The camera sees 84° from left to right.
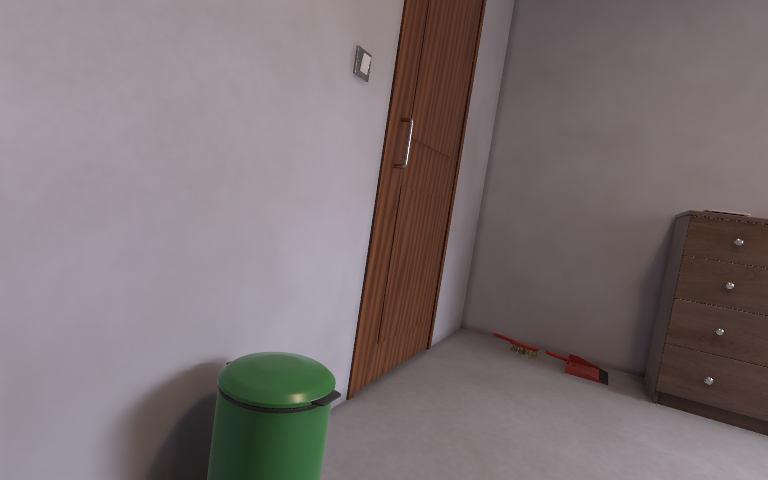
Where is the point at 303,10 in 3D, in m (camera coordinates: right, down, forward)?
(-0.205, -0.586, 1.085)

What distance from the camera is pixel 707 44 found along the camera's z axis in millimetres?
2318

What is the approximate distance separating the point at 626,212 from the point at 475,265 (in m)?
0.96

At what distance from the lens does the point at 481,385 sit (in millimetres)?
1983

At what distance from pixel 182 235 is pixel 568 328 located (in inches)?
95.24

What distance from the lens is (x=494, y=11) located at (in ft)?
8.05

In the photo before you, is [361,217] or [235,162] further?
[361,217]

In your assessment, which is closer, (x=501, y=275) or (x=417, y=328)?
(x=417, y=328)

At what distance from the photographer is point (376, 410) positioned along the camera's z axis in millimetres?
1591

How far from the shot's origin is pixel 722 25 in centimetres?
228.8

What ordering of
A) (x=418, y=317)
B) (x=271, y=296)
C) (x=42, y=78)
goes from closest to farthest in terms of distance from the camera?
(x=42, y=78)
(x=271, y=296)
(x=418, y=317)

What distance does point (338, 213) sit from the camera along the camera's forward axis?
4.531 ft

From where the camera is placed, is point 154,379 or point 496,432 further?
point 496,432

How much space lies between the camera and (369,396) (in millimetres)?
1698

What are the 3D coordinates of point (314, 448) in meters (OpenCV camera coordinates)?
(-0.143, 0.430, 0.878)

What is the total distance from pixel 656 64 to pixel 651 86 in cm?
12.4

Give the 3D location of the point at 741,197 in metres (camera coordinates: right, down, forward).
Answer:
(1.895, -0.225, 2.253)

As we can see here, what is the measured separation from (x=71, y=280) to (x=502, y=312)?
252.2cm

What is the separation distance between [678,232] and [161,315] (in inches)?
96.25

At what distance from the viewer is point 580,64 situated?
2606mm

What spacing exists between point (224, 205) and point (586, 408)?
1.78 metres

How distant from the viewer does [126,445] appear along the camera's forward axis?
0.85 meters

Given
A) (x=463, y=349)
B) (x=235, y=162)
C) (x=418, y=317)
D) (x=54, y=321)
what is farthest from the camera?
(x=463, y=349)
